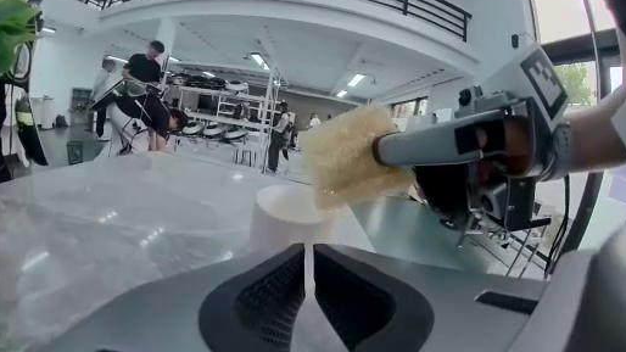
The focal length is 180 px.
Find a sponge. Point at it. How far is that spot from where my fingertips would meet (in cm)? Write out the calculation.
Where the fingertips would meet: at (321, 239), depth ≈ 11.0 cm
Sponge: at (345, 173), depth ≈ 14.5 cm
Forward = object depth − fingertip depth = 14.5 − 11.0 = 3.5 cm
Right of the fingertips ≈ 2.1 cm
Down from the fingertips ≈ -3.8 cm
Total distance = √(forward² + right² + down²) = √(3.5² + 2.1² + (-3.8)²) = 5.6 cm
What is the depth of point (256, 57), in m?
3.83
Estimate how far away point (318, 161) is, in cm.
15.0
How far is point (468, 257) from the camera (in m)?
1.35
